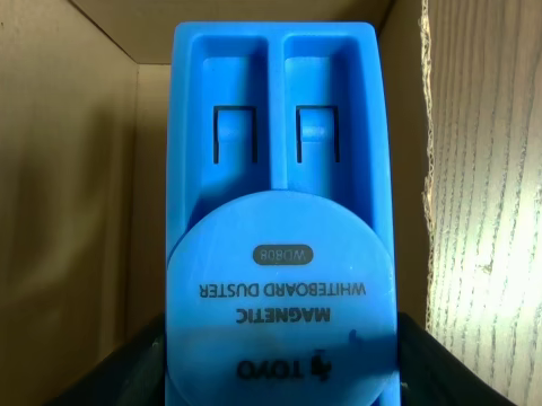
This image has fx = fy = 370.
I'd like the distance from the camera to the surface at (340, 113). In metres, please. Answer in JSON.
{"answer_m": 0.093}

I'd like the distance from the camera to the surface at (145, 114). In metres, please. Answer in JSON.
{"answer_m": 0.212}

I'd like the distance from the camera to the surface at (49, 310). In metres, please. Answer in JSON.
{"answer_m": 0.148}

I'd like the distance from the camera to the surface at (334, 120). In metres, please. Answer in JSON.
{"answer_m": 0.093}

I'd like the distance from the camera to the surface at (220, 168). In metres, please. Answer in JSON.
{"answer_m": 0.090}

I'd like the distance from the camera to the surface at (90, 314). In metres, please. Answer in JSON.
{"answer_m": 0.176}

